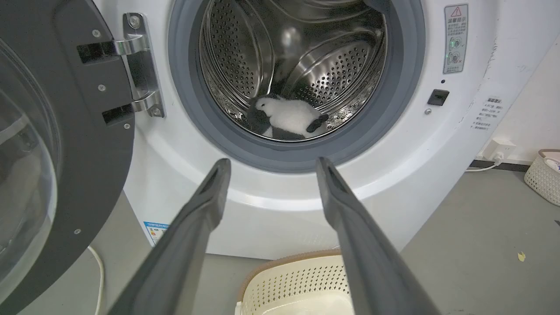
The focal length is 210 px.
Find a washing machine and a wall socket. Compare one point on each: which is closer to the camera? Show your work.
Washing machine: at (137, 75), depth ≈ 29.8 cm
Wall socket: at (500, 145), depth ≈ 87.5 cm
Compare the depths: 29.8 < 87.5
Answer: washing machine
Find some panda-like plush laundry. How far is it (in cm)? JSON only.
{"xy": [285, 119], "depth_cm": 52.6}
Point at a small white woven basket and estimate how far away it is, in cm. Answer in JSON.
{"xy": [296, 285], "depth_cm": 47.6}
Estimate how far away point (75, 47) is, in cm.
20.7
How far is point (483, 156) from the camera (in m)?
0.93
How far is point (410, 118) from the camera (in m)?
0.31
